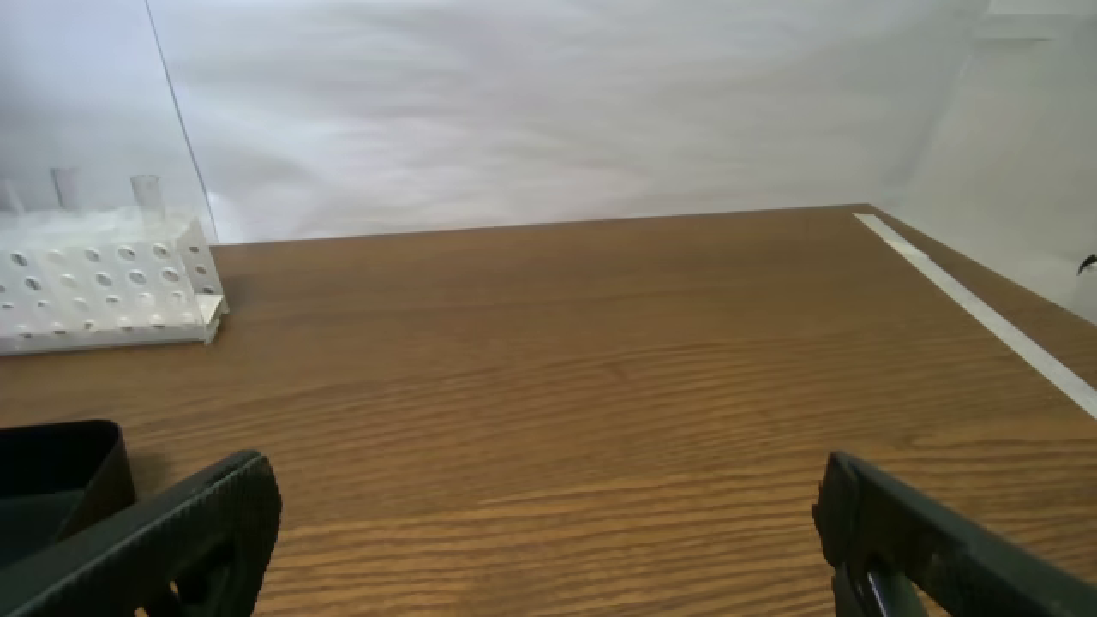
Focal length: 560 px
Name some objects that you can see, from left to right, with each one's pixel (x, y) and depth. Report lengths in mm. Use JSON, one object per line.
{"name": "clear test tube", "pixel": [11, 201], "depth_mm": 518}
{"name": "black plastic bin", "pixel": [57, 480], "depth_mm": 301}
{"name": "clear test tube", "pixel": [64, 179], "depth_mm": 522}
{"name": "white test tube rack", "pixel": [72, 276], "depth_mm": 393}

